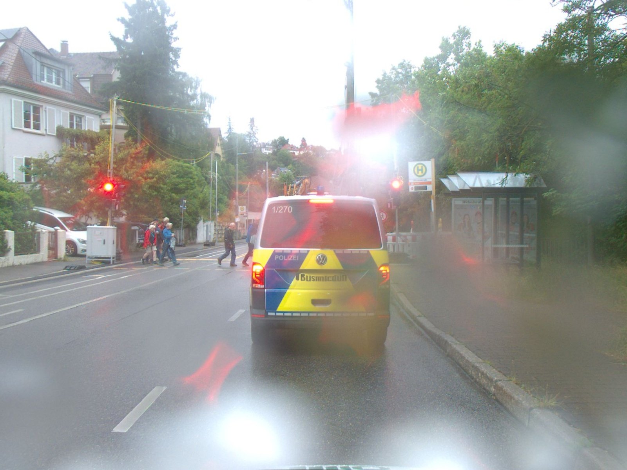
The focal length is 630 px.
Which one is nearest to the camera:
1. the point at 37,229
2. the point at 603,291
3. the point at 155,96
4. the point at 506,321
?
the point at 506,321

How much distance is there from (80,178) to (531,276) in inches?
876

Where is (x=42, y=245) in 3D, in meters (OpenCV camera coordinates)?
(-9.75, 0.37, 22.63)

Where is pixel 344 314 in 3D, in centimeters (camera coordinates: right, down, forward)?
(38, 94, 789)

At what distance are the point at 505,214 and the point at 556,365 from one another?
13.9 meters

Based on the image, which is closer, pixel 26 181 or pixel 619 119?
pixel 619 119

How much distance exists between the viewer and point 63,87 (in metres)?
39.4

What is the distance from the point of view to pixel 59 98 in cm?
3781

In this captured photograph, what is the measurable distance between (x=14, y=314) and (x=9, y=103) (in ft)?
91.4

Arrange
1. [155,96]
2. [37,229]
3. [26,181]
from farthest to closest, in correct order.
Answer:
[155,96]
[26,181]
[37,229]

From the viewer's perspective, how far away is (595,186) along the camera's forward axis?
67.6ft

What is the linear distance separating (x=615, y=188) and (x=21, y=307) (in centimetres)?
1742

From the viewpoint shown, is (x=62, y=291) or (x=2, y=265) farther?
(x=2, y=265)

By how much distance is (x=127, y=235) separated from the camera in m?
31.2

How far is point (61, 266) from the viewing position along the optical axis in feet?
72.1

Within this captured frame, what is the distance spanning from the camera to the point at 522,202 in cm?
1989

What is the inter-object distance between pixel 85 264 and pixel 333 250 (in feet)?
58.7

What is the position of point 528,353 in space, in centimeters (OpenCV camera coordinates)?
(244, 128, 722)

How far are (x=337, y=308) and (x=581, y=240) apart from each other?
18513 mm

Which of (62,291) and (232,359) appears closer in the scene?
(232,359)

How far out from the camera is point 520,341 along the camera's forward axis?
26.4 feet

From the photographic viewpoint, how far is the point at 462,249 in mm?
20029

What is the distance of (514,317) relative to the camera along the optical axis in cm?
1031
